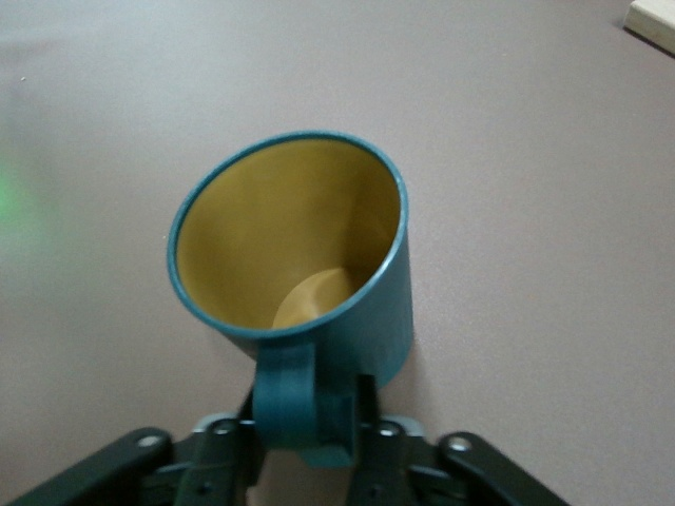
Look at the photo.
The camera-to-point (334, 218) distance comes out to 190 millimetres.
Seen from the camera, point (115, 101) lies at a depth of 382 millimetres.
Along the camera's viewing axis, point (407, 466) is 101 millimetres out.
